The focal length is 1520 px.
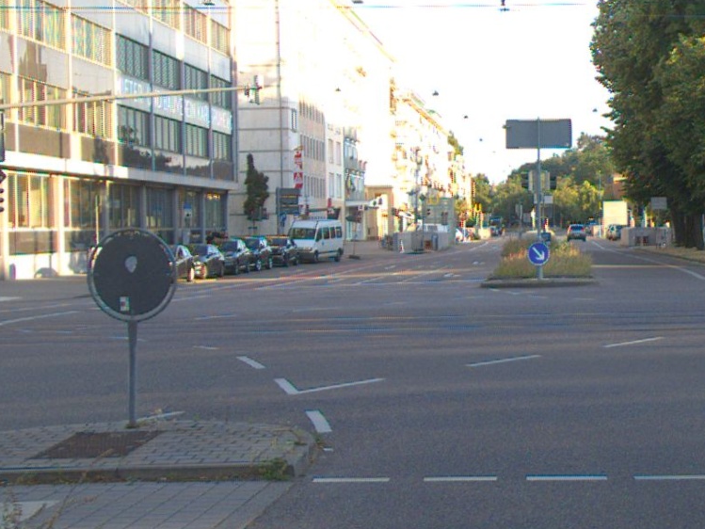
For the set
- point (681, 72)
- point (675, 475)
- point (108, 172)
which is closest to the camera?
point (675, 475)

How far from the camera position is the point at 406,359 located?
60.4ft

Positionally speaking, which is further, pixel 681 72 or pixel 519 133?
pixel 681 72

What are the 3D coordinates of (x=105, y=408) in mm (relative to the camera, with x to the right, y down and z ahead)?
(-2249, 1273, 14612)

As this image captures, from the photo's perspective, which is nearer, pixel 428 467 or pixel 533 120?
pixel 428 467

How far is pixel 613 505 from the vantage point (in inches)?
347

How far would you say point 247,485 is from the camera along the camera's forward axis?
9709 millimetres

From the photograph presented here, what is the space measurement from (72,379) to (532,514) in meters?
9.74

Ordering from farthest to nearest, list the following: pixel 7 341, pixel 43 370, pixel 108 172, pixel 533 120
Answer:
1. pixel 108 172
2. pixel 533 120
3. pixel 7 341
4. pixel 43 370

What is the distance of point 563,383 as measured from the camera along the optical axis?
1537 cm

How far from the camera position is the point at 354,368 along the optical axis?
17371mm

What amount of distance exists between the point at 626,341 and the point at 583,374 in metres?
3.81

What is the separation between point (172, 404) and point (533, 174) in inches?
1264

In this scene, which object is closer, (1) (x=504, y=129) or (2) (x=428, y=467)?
(2) (x=428, y=467)

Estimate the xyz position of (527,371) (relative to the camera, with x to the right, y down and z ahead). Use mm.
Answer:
(1905, 1116, 16580)

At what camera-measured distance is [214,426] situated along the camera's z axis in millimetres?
11998

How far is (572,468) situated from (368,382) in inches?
233

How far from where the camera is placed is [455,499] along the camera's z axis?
9.06 meters

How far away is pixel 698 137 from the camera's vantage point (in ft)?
203

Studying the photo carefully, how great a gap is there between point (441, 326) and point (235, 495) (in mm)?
15078

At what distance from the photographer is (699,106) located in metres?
58.1

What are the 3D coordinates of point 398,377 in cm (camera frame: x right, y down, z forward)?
(49, 114, 1626)

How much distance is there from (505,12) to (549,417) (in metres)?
16.8
